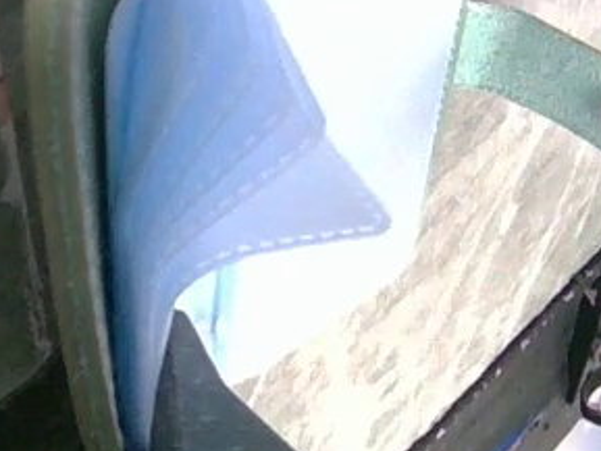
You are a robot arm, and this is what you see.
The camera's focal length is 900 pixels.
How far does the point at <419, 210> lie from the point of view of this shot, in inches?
8.8 inches
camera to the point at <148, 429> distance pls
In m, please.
0.093 metres
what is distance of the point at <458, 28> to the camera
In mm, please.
195 millimetres
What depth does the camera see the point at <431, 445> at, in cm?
32.3 centimetres
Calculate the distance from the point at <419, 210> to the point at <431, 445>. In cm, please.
12.8 centimetres
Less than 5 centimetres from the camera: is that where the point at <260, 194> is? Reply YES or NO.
NO
